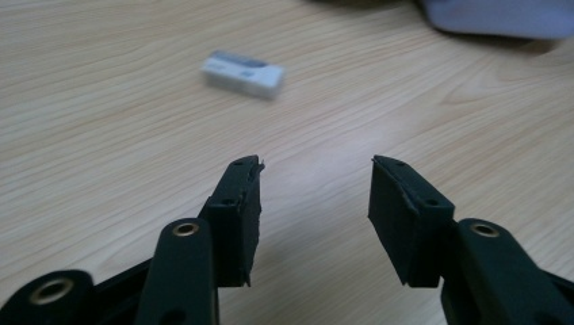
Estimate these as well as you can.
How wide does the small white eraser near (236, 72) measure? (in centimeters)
2.0 centimeters
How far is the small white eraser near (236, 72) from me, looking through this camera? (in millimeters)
161 millimeters
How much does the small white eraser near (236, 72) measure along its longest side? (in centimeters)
4.4 centimeters
